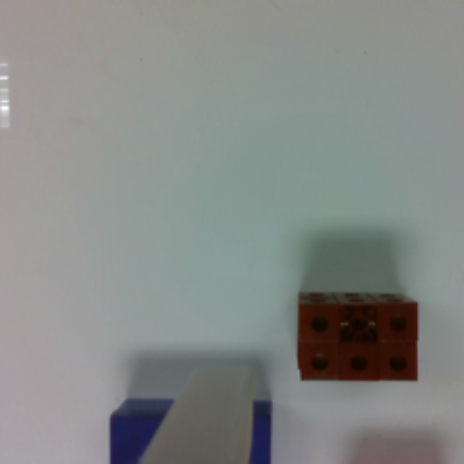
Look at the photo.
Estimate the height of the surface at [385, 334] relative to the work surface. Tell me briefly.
Measured up from the work surface, the surface at [385, 334] is at 3.6 cm.
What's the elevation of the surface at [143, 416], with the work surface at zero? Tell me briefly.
Measured up from the work surface, the surface at [143, 416] is at 2.9 cm.
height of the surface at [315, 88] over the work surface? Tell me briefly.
Measured up from the work surface, the surface at [315, 88] is at 0.0 cm.
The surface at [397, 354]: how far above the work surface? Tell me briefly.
Relative to the work surface, the height of the surface at [397, 354] is 3.7 cm.
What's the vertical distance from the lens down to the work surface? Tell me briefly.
The lens's height over the work surface is 31.9 cm.
